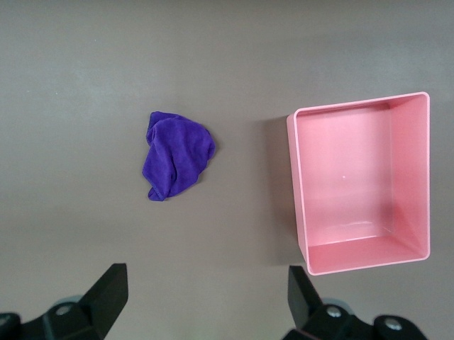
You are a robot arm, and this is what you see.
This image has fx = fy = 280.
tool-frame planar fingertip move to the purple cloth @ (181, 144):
0.08 meters to the left / 0.07 meters up.
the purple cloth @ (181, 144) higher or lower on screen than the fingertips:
Higher.
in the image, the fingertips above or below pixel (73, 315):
Above.
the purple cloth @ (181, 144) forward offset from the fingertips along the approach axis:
0.39 meters.
